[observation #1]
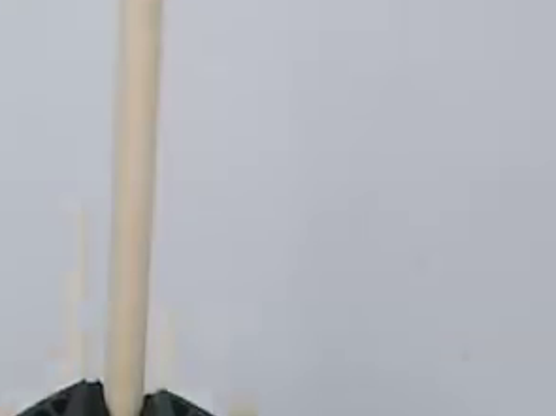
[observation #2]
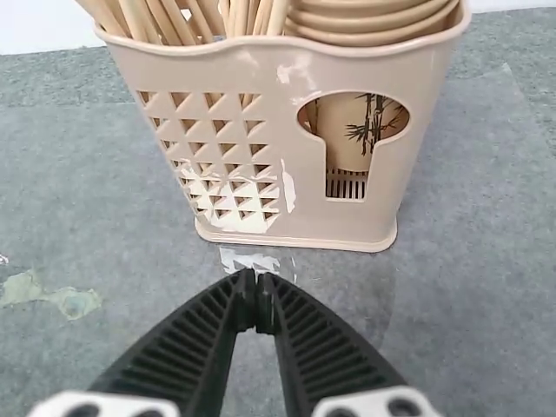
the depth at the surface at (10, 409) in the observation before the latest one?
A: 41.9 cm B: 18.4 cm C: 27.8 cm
A: 41.9 cm

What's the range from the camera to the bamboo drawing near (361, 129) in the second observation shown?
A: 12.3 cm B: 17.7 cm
B: 17.7 cm

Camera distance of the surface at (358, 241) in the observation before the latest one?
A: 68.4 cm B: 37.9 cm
B: 37.9 cm

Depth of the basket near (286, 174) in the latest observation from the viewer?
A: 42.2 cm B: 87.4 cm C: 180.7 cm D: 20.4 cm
D: 20.4 cm

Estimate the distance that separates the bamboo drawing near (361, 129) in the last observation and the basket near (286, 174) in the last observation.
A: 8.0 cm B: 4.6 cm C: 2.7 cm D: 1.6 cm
B: 4.6 cm

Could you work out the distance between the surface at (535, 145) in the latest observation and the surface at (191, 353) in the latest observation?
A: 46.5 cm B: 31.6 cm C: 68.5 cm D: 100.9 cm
B: 31.6 cm

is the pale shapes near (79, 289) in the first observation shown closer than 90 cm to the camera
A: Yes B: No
A: Yes

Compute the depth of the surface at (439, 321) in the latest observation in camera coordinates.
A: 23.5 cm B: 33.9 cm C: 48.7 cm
A: 23.5 cm

